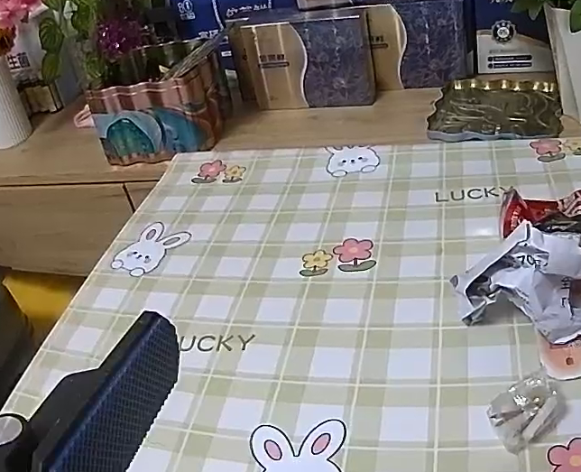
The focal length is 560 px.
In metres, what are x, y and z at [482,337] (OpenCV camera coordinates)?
(0.160, 0.091, 0.451)

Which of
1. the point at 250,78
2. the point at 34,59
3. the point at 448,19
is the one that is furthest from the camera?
the point at 34,59

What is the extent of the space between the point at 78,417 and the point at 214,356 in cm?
42.5

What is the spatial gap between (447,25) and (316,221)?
1.525 ft

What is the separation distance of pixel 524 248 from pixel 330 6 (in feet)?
2.115

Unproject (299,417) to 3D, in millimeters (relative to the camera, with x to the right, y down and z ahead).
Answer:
(3, 145, 430)

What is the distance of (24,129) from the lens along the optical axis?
115.9cm

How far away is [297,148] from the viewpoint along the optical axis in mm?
867

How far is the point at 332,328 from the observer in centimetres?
50.0

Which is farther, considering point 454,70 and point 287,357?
point 454,70

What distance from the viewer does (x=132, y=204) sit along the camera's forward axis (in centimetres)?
96.1

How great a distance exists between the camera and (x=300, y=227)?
638 millimetres

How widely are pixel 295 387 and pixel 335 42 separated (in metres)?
0.622

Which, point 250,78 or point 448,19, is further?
point 250,78

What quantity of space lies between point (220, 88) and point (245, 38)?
0.102 meters

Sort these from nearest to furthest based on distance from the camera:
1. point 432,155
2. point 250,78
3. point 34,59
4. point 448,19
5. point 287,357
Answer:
point 287,357 < point 432,155 < point 448,19 < point 250,78 < point 34,59

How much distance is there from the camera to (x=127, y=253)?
66.2 centimetres

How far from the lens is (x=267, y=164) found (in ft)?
2.535

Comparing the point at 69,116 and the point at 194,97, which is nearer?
the point at 194,97

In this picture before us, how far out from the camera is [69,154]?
1.048 meters

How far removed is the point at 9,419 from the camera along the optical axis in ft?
0.276

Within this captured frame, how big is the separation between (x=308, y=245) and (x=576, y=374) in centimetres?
31.5

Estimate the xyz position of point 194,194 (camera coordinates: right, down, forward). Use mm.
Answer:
(-130, -53, 743)
